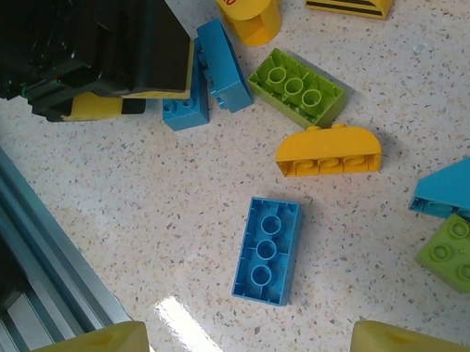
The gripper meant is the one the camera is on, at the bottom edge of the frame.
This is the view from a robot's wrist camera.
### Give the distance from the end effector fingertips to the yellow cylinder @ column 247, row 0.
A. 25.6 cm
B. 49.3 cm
A

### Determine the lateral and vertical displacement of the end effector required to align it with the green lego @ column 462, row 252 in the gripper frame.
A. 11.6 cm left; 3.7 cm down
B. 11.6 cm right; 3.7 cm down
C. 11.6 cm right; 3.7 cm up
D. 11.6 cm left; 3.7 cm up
B

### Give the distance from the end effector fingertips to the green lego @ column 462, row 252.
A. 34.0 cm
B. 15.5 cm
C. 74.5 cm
B

